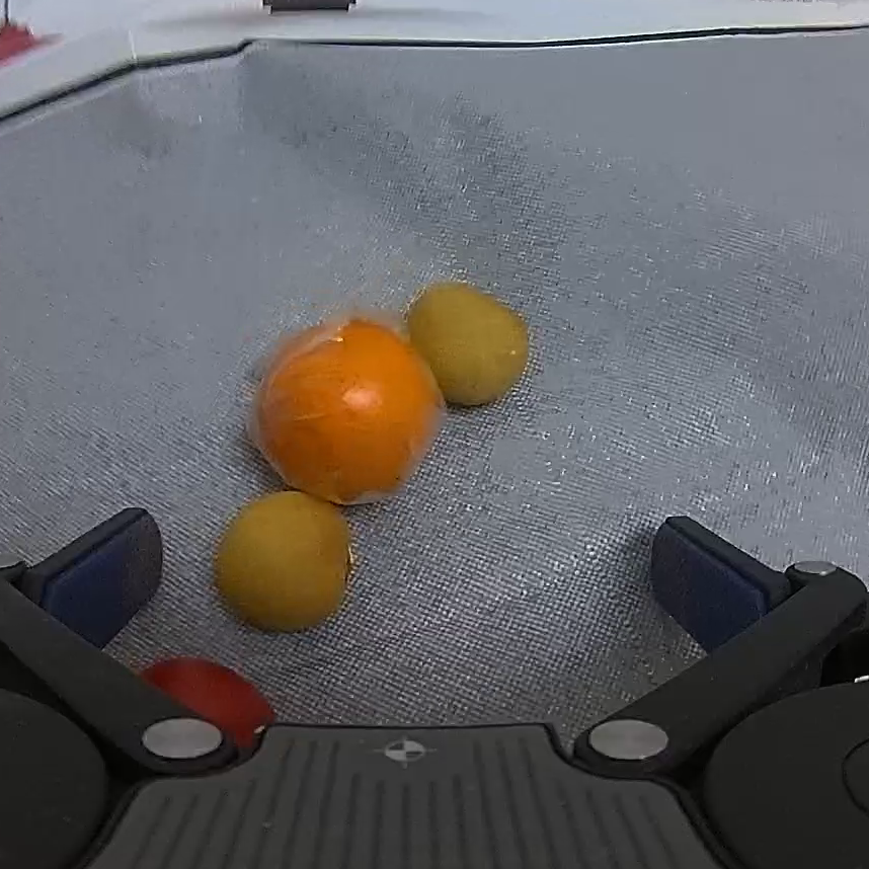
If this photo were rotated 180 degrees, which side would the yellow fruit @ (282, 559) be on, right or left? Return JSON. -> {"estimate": "right"}
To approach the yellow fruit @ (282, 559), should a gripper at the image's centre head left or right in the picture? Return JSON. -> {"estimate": "left"}
